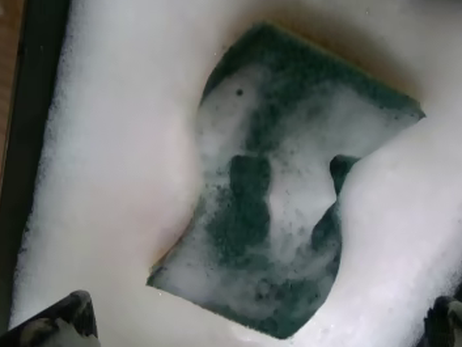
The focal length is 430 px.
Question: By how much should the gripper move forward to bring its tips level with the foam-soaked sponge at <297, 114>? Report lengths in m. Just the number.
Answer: 0.077

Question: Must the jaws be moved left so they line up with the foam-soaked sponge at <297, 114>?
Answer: No

